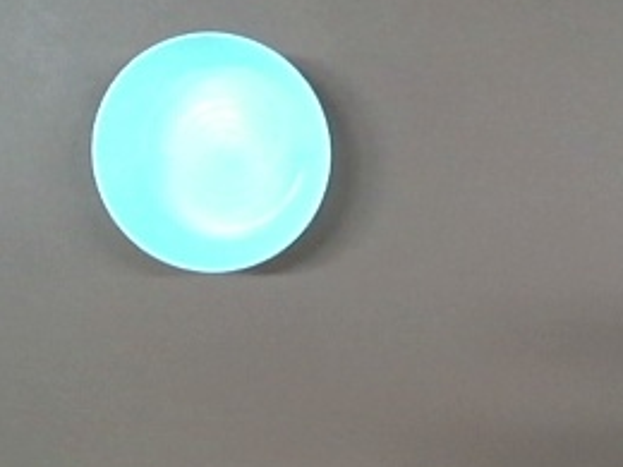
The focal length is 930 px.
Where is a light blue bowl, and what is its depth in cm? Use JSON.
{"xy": [212, 137], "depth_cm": 50.0}
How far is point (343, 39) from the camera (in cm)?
50.0
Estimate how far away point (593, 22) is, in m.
0.499
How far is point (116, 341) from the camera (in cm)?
51.9
